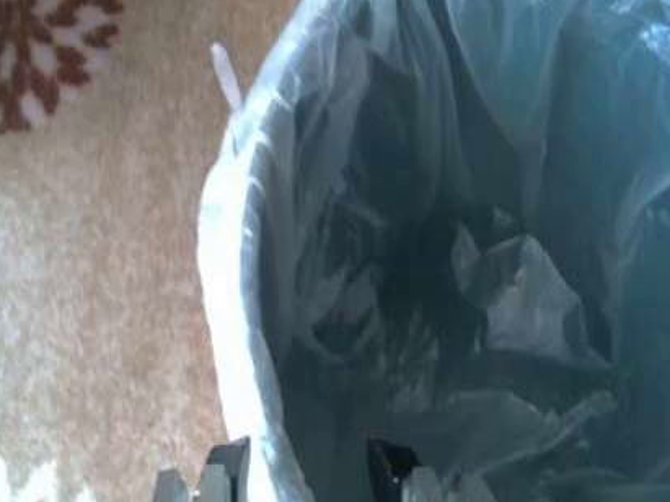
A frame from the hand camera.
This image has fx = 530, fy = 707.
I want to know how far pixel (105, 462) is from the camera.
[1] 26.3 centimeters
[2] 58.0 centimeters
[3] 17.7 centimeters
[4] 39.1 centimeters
4
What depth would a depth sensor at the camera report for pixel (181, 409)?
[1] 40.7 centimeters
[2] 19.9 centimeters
1
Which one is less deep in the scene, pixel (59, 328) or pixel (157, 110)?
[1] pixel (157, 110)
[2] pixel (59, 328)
2
